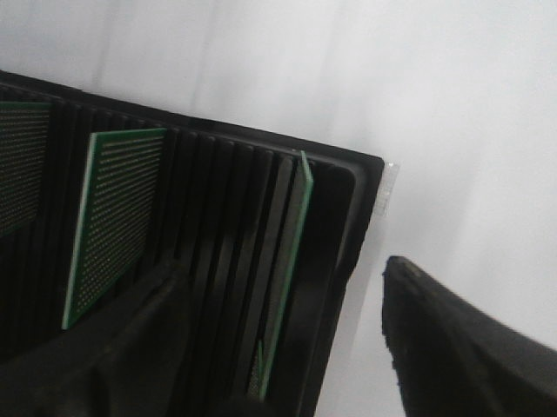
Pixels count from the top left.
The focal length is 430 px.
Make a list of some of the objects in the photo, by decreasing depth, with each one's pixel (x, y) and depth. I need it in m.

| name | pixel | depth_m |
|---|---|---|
| green circuit board | [23, 126] | 0.193 |
| black slotted rack | [217, 212] | 0.192 |
| green circuit board | [121, 174] | 0.150 |

